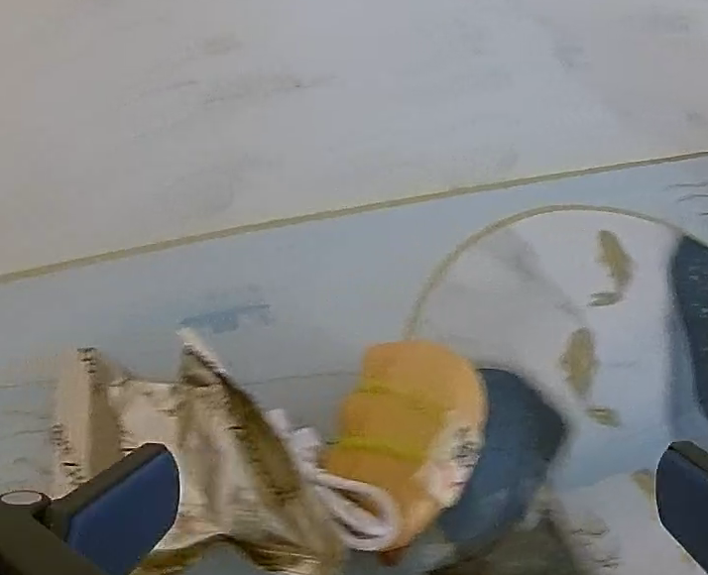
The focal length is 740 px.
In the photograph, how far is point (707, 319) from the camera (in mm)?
359

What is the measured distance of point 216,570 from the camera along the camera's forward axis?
24.6 centimetres

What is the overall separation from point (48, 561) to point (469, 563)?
7.80 inches

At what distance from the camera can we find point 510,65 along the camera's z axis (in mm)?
446

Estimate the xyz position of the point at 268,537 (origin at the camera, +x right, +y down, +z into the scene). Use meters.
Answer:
(-0.027, 0.077, 0.221)

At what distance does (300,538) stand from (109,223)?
171 mm

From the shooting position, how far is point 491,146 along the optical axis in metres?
0.398

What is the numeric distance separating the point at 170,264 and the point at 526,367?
0.161 meters

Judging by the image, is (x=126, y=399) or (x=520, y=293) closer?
(x=126, y=399)

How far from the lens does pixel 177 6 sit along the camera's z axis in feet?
1.366

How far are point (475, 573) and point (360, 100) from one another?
256 mm

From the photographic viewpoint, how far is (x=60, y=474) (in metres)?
0.248

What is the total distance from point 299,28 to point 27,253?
0.215 metres

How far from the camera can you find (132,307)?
11.80 inches

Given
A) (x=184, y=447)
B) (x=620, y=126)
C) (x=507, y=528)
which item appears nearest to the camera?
(x=184, y=447)

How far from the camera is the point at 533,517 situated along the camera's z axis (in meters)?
0.279

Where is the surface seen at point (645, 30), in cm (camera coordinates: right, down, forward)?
(22.0, -19.8, 51.7)

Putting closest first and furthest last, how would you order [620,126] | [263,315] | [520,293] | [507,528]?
[507,528] < [263,315] < [520,293] < [620,126]

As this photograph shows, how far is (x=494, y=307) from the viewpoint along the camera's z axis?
0.335 meters

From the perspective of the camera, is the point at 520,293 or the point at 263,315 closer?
the point at 263,315

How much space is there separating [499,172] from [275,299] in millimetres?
147

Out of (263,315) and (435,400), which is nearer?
(435,400)

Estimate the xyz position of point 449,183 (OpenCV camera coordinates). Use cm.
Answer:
(4.8, -5.3, 37.5)
